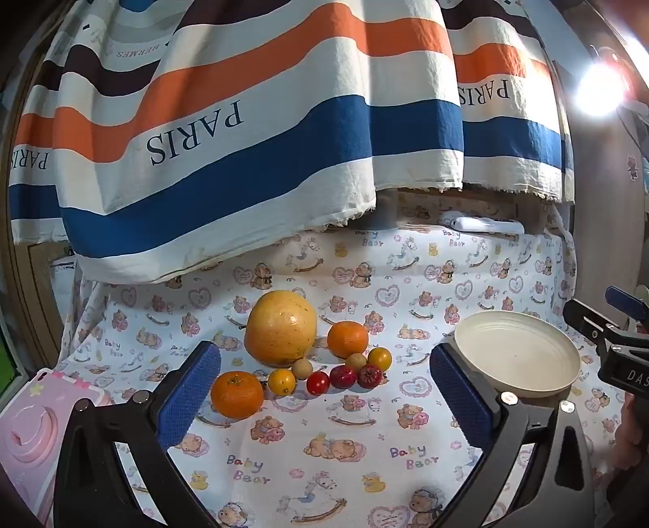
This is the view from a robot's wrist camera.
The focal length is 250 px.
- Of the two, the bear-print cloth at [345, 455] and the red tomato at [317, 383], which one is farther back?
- The red tomato.
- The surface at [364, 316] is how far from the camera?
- ~34.5cm.
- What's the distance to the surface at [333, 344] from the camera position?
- ~28.3cm.
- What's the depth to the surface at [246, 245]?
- ~25.0cm.
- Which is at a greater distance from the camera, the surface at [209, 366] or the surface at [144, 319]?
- The surface at [144, 319].
